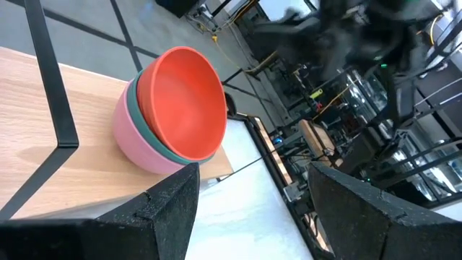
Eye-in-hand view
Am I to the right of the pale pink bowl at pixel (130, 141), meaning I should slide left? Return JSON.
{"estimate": true}

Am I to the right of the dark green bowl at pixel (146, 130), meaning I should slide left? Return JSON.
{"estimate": true}

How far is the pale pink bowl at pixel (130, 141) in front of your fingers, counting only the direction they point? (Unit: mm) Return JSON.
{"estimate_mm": 116}

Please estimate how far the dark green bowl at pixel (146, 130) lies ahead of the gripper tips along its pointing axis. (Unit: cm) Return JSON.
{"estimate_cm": 10.7}

